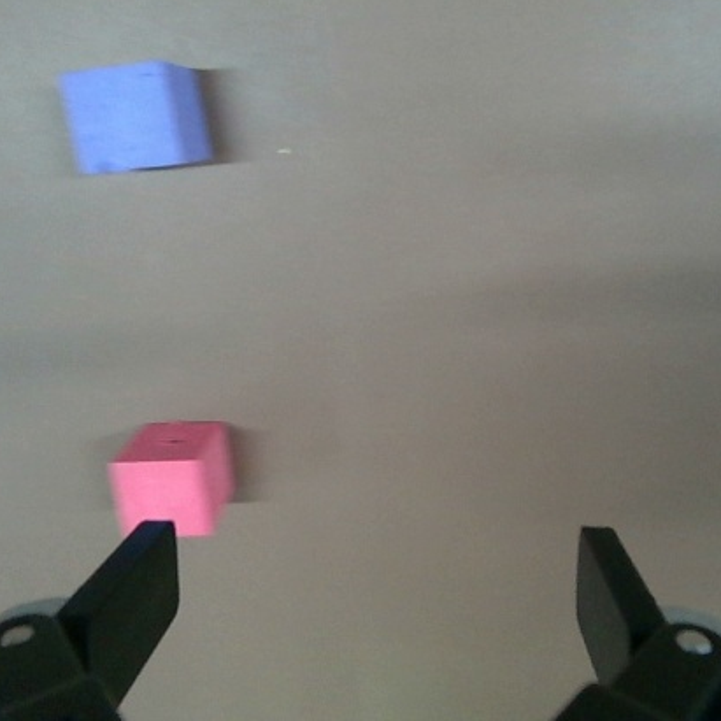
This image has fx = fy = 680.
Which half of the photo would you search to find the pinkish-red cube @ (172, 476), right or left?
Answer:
Left
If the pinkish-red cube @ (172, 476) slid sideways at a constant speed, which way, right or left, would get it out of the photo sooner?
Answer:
Left
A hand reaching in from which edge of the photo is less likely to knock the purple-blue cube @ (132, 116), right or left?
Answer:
Right
